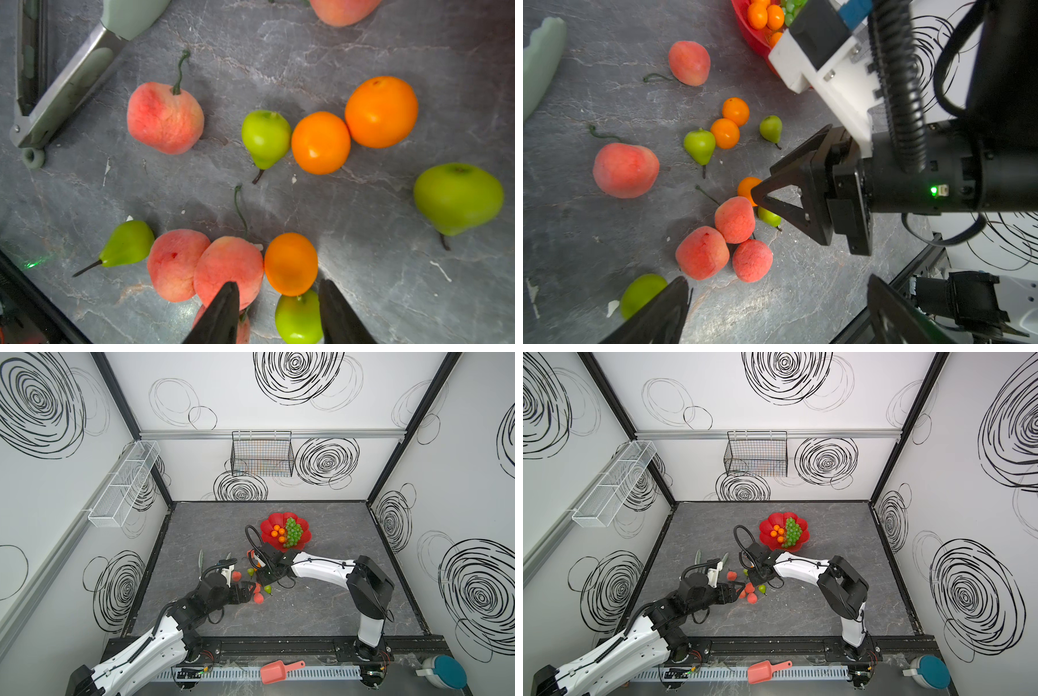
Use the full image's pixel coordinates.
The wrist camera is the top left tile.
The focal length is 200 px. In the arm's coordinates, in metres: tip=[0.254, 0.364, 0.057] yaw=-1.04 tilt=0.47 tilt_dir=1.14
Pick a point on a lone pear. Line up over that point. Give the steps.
Lone pear: at (458, 198)
Where the gripper would land: (285, 269)
Gap right in the image ≈ 0.080 m
Gap up in the image ≈ 0.041 m
Image right, in the arm's axes = (cos(yaw), sin(yaw)) = (cos(-1.04), sin(-1.04)) = (0.506, -0.862)
Image up, in the arm's axes = (-sin(yaw), cos(yaw)) = (0.862, 0.506)
Move = gap right * image right + gap up * image up = 0.080 * (0.506, -0.862) + 0.041 * (0.862, 0.506) = (0.076, -0.048) m
New position = tip + move = (0.254, 0.364) + (0.076, -0.048) = (0.330, 0.316) m
Distance to move = sqrt(0.076^2 + (-0.048)^2) = 0.090 m
Lined up to begin with (within 0.02 m)? 0.090 >= 0.02, so no
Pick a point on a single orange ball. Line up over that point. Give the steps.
Single orange ball: at (290, 263)
Where the gripper would land: (285, 269)
Gap right in the image ≈ 0.003 m
Gap up in the image ≈ 0.003 m
Image right, in the arm's axes = (cos(yaw), sin(yaw)) = (cos(-1.04), sin(-1.04)) = (0.506, -0.862)
Image up, in the arm's axes = (-sin(yaw), cos(yaw)) = (0.862, 0.506)
Move = gap right * image right + gap up * image up = 0.003 * (0.506, -0.862) + 0.003 * (0.862, 0.506) = (0.004, -0.001) m
New position = tip + move = (0.254, 0.364) + (0.004, -0.001) = (0.258, 0.363) m
Distance to move = sqrt(0.004^2 + (-0.001)^2) = 0.004 m
Lined up to begin with (within 0.02 m)? 0.004 < 0.02, so yes
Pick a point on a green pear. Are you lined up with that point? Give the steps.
Green pear: at (298, 319)
Where the gripper would land: (285, 269)
Gap right in the image ≈ 0.008 m
Gap up in the image ≈ -0.028 m
Image right, in the arm's axes = (cos(yaw), sin(yaw)) = (cos(-1.04), sin(-1.04)) = (0.506, -0.862)
Image up, in the arm's axes = (-sin(yaw), cos(yaw)) = (0.862, 0.506)
Move = gap right * image right + gap up * image up = 0.008 * (0.506, -0.862) + (-0.028) * (0.862, 0.506) = (-0.020, -0.021) m
New position = tip + move = (0.254, 0.364) + (-0.020, -0.021) = (0.234, 0.343) m
Distance to move = sqrt((-0.020)^2 + (-0.021)^2) = 0.029 m
Lined up (within 0.02 m)? 0.029 >= 0.02, so no
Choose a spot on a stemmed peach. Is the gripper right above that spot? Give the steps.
Stemmed peach: at (166, 118)
Where the gripper would land: (285, 269)
Gap right in the image ≈ -0.067 m
Gap up in the image ≈ 0.080 m
Image right, in the arm's axes = (cos(yaw), sin(yaw)) = (cos(-1.04), sin(-1.04)) = (0.506, -0.862)
Image up, in the arm's axes = (-sin(yaw), cos(yaw)) = (0.862, 0.506)
Move = gap right * image right + gap up * image up = -0.067 * (0.506, -0.862) + 0.080 * (0.862, 0.506) = (0.035, 0.098) m
New position = tip + move = (0.254, 0.364) + (0.035, 0.098) = (0.289, 0.462) m
Distance to move = sqrt(0.035^2 + 0.098^2) = 0.104 m
Lined up (within 0.02 m)? 0.104 >= 0.02, so no
